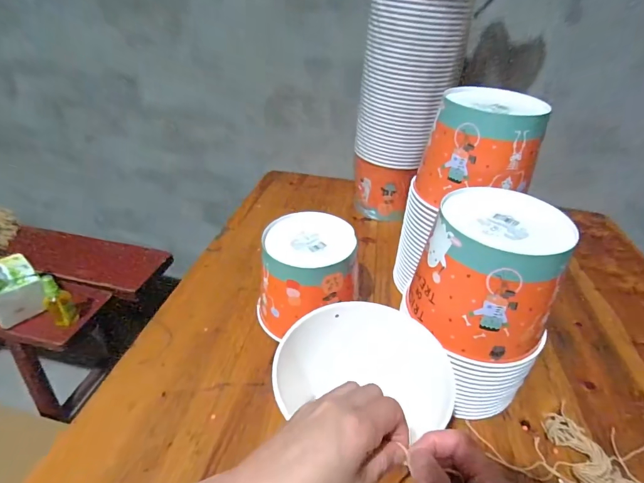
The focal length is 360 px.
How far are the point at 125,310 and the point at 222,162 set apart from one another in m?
0.460

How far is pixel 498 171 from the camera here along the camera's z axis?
0.442 metres

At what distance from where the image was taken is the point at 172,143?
105.3cm

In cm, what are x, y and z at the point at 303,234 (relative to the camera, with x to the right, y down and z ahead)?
(-2.6, -1.0, 52.5)

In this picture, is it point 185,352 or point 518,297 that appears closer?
point 518,297

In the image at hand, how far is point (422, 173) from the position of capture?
1.669 ft

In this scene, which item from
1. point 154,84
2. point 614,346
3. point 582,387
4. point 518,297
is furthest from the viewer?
point 154,84

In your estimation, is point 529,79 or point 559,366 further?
point 529,79

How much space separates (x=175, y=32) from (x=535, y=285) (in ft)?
3.050

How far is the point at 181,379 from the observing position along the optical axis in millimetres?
477

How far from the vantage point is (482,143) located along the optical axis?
17.01 inches

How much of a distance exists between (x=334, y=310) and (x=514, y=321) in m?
0.185

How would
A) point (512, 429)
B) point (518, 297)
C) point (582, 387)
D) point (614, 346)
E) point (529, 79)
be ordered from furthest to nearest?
point (529, 79), point (614, 346), point (582, 387), point (512, 429), point (518, 297)

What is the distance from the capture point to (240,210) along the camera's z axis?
2.710ft

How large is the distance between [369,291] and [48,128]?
1.130 meters

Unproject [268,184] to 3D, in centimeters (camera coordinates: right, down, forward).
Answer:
(-13.4, -14.5, 92.1)

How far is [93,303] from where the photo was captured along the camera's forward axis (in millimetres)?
853

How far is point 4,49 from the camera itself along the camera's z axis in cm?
100.7

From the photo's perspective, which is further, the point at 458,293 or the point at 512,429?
the point at 512,429

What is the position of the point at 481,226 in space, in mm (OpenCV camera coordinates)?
(165, -15, 371)

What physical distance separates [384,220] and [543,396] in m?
0.443

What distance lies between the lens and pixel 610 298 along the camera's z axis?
62.6 centimetres

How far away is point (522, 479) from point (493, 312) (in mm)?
195
